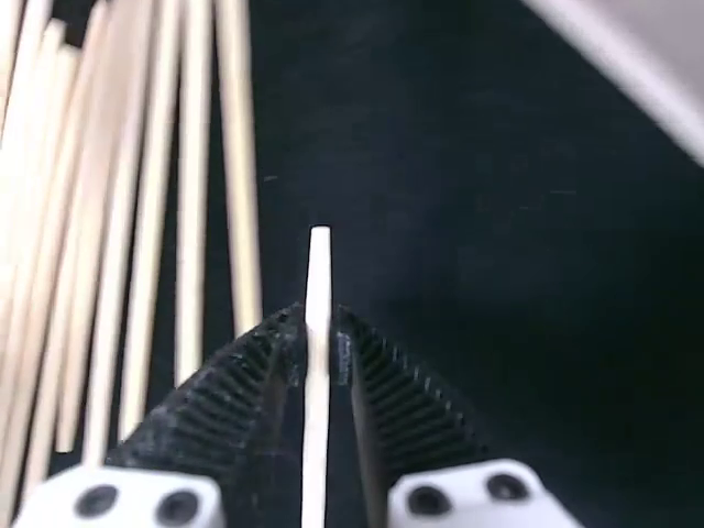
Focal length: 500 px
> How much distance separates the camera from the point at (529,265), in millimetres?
About 159 mm.
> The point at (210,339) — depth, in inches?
Estimated at 6.5 in.
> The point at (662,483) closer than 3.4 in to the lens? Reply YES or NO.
NO.
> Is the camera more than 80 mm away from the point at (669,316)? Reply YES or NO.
YES.
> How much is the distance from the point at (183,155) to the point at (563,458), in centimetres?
Best guess: 16.1 cm.
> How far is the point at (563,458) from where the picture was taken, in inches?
6.8 in.
